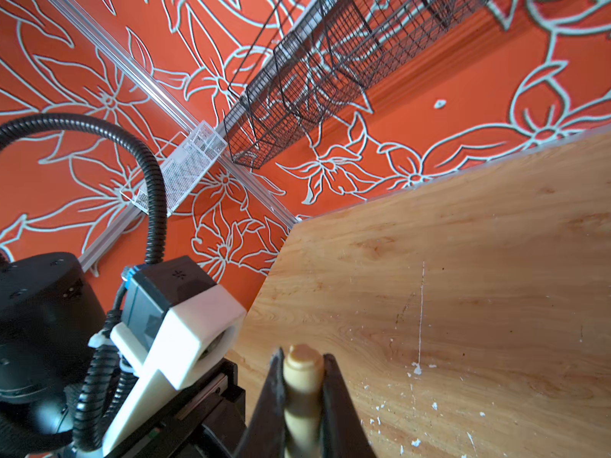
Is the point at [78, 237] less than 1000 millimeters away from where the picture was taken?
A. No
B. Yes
B.
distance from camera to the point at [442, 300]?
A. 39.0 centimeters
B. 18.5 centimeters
A.
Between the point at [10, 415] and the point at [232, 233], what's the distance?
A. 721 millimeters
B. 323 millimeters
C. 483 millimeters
A.
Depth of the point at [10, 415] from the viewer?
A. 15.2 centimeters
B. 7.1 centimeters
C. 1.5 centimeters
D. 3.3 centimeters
A.
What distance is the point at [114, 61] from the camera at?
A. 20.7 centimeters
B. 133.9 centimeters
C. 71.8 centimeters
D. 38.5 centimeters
C.
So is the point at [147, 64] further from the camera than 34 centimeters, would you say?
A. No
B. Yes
B.
